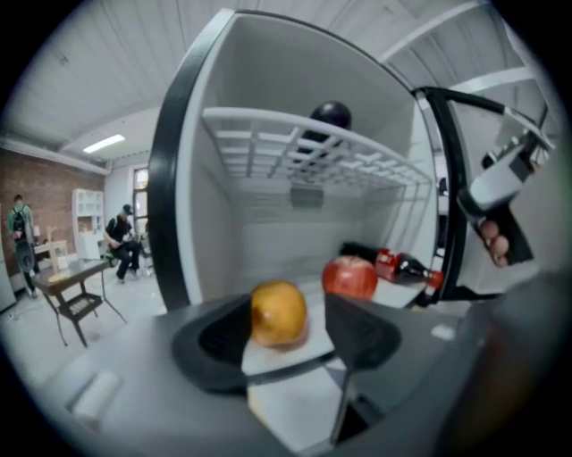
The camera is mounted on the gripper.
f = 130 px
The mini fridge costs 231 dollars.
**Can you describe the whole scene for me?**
A dark gripper is reaching into a small open fridge, with a round orange-yellow fruit between its jaws. A red apple and a bottle with a red label and cap lie further in, and a dark, rounded object sits on a white wire shelf above. Behind the fridge is a bright room with a wooden table, a brick wall and a couple of people.

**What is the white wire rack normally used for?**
It is normally used as a shelf to hold food and other items inside a fridge.

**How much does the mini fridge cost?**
231 dollars

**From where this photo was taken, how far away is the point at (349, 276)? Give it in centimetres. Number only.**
14.4

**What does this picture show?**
It shows a gripper's view into an open fridge holding fruit, a bottle and a dark object on a wire shelf, with people in the room beyond.

